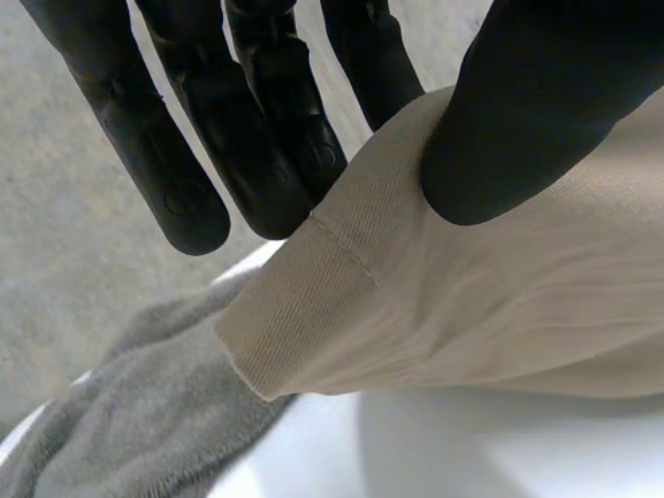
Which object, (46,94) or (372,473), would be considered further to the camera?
(46,94)

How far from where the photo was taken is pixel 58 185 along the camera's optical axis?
569 mm

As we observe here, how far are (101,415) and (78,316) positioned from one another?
0.312 m

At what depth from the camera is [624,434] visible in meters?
0.199

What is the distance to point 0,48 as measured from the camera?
525 mm

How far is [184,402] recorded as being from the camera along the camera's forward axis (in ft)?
1.015

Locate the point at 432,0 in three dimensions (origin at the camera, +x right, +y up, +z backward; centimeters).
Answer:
(12.9, 32.0, -67.1)

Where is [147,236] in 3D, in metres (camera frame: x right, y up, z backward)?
(-0.213, 0.014, -0.611)

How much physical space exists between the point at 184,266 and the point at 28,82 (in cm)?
25.3

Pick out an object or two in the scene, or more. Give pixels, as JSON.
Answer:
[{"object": "beige garment", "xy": [551, 282]}, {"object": "beige hem", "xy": [296, 308]}]

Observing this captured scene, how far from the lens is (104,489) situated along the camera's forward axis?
0.298m

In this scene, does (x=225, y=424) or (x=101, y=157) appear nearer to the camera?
(x=225, y=424)

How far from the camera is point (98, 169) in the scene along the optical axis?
1.899 ft

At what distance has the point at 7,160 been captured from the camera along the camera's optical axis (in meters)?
0.547

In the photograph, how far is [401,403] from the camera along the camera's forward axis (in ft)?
0.907

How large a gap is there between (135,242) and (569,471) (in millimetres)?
525

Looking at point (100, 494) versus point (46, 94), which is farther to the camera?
point (46, 94)

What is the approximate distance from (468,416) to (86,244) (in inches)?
19.28
